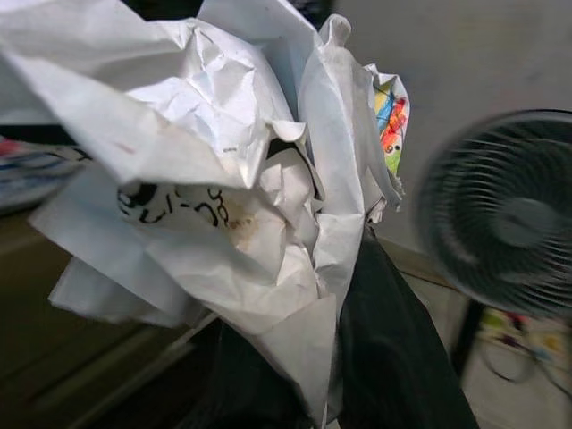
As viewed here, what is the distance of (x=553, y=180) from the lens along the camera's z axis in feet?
1.393

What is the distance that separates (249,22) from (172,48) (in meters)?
0.026

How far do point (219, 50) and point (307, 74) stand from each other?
0.069ft

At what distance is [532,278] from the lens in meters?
0.464

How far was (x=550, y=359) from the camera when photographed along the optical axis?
100.5 centimetres

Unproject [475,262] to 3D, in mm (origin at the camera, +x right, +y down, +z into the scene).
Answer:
(262, 68, 496)

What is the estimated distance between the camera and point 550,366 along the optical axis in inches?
38.74

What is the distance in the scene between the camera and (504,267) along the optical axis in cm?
48.0

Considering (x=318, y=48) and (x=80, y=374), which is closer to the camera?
(x=318, y=48)

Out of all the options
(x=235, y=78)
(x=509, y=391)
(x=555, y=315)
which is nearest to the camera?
(x=235, y=78)

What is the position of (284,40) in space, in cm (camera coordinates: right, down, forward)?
(0.0, -4.1, 8.6)

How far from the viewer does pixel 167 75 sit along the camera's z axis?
72mm

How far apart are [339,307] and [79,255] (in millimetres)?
48

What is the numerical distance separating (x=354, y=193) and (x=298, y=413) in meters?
0.039

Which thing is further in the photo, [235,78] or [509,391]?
[509,391]

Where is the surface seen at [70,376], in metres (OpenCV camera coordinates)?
(-0.209, 0.160, 0.356)

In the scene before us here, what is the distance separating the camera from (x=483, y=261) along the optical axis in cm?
49.1

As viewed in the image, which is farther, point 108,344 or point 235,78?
point 108,344

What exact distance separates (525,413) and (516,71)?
884 millimetres

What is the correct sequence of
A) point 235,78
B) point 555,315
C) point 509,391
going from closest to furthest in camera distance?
point 235,78
point 555,315
point 509,391

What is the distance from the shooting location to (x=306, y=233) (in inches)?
2.61

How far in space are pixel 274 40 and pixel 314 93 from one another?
0.070 ft

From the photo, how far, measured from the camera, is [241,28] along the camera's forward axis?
0.301 ft
